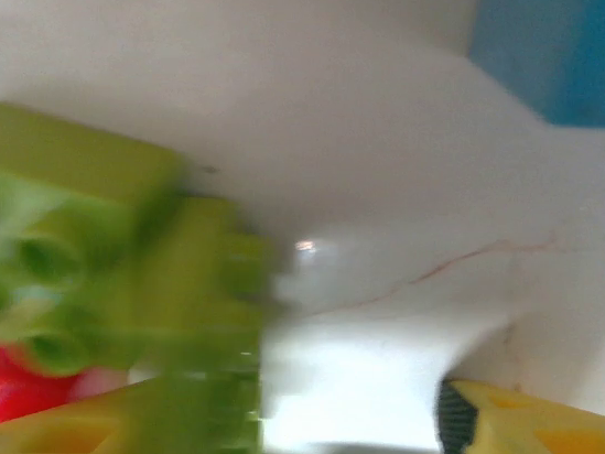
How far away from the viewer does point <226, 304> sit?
Approx. 0.067m
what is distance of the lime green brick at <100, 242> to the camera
Approx. 0.059m
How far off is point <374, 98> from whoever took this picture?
Approx. 0.061m
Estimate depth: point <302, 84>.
Approx. 0.061m
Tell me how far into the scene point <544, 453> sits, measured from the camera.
Approx. 0.059m
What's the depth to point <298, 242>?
Approx. 0.074m
